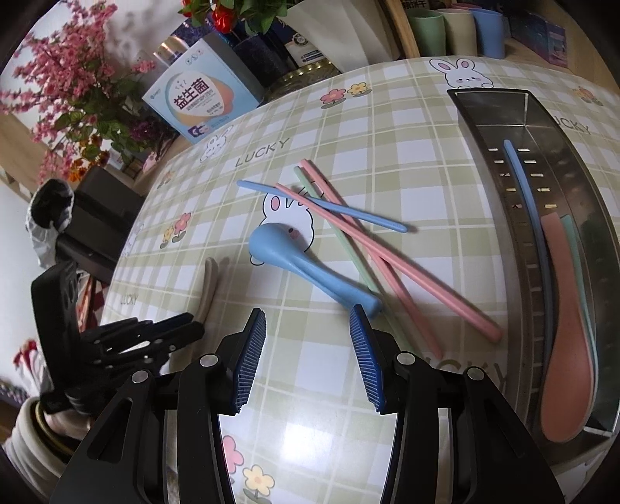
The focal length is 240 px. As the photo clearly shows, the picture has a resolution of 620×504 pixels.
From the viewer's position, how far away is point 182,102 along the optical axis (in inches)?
18.32

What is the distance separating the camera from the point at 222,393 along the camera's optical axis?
0.065 metres

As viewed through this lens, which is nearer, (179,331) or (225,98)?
(179,331)

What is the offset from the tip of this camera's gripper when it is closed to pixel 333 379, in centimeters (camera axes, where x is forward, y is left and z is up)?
(1.2, -1.7, -4.3)

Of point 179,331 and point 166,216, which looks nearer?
point 179,331

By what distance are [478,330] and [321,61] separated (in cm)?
63.7

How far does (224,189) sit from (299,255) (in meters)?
0.189

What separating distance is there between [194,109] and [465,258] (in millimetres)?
657

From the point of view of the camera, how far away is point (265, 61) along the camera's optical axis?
464mm

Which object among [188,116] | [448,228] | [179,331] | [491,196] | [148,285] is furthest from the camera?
[188,116]

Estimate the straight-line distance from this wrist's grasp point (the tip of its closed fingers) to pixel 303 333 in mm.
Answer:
42

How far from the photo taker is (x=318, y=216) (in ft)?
0.680

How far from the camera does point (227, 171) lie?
334mm

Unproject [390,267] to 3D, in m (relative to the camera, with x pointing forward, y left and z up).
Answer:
(0.156, -0.057, -0.007)

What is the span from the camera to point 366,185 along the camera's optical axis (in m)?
0.197

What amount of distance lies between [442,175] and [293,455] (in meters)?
0.242

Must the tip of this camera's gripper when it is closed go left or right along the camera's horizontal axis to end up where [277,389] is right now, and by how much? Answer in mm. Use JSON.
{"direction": "left", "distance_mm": 22}

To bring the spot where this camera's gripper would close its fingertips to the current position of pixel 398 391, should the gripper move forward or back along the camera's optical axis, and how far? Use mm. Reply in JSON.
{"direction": "back", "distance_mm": 66}

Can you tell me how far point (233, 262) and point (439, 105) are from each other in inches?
11.24

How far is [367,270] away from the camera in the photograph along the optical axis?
16.5cm

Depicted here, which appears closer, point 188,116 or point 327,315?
point 327,315

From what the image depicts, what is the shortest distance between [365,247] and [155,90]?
2.162ft

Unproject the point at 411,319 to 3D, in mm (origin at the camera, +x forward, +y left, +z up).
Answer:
(135, -65, -38)

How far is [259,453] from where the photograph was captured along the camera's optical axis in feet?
0.446

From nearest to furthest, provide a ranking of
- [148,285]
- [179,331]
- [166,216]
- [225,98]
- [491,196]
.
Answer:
[491,196]
[179,331]
[148,285]
[166,216]
[225,98]

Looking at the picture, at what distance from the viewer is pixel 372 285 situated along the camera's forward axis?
156mm

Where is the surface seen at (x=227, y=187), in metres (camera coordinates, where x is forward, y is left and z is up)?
(0.311, 0.109, 0.097)
